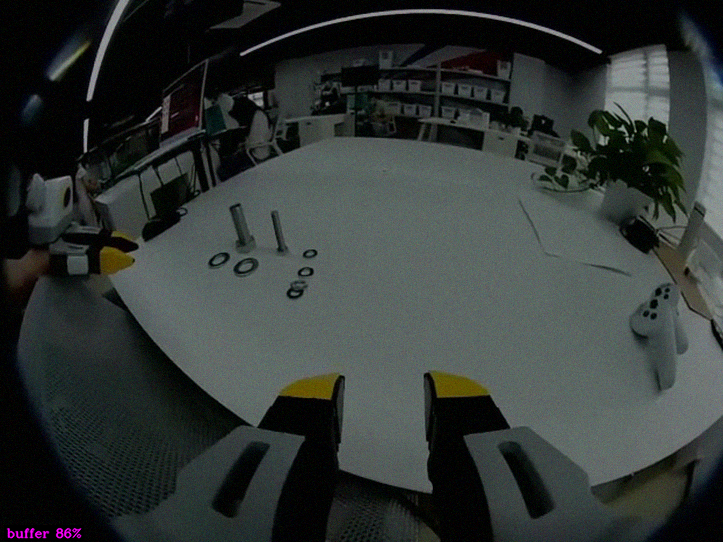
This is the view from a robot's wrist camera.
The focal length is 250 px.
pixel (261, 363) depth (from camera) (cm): 19
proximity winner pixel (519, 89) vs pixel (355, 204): pixel (355, 204)
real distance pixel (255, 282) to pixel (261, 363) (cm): 11
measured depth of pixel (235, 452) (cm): 5
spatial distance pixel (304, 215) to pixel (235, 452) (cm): 39
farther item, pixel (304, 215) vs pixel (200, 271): pixel (304, 215)
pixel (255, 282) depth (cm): 27
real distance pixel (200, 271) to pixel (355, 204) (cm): 28
